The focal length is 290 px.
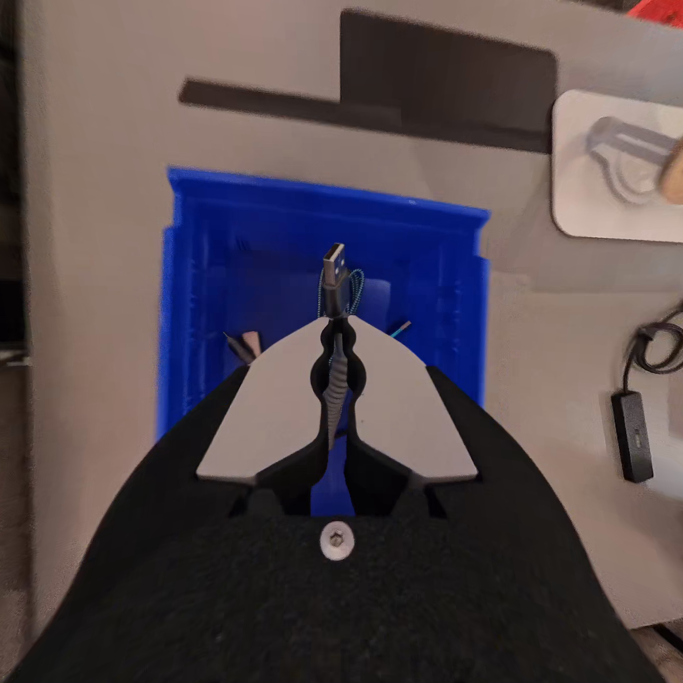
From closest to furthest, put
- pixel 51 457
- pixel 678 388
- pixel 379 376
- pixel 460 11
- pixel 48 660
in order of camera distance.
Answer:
1. pixel 48 660
2. pixel 379 376
3. pixel 51 457
4. pixel 460 11
5. pixel 678 388

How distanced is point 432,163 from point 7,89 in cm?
39.1

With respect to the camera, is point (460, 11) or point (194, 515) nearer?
point (194, 515)

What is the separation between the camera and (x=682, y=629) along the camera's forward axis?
0.570 meters

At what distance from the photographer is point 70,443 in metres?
0.249

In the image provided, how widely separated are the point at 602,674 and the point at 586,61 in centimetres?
54.5

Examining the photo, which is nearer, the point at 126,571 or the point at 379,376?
the point at 126,571

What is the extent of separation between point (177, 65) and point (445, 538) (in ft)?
1.286

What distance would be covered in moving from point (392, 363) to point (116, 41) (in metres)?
0.379

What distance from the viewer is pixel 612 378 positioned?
35.1 centimetres

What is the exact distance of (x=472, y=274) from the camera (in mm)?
215

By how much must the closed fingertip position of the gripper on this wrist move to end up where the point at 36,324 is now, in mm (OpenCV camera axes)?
(-258, -4, 101)

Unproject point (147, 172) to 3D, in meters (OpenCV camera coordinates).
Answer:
(-0.174, -0.152, 0.257)

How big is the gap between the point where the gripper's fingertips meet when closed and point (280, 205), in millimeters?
110

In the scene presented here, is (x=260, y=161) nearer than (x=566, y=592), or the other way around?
(x=566, y=592)

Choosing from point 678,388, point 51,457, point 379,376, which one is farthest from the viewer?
point 678,388

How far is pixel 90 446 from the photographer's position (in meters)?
0.252

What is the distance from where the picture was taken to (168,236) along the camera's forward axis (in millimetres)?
169

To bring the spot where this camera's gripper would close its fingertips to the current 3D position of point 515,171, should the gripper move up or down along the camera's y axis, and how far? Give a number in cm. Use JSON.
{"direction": "up", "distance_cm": 18.3}

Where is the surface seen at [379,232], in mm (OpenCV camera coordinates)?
(31, -89, 233)

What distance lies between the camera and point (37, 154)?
9.53 inches

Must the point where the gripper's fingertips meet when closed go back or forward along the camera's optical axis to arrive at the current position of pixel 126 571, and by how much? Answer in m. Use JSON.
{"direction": "back", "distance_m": 0.095}

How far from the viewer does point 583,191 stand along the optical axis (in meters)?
0.337

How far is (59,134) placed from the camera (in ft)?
0.803

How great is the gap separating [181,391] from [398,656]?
188 millimetres

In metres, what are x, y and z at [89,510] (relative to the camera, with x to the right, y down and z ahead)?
(-0.221, 0.149, 0.252)

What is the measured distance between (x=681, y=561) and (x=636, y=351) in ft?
0.927
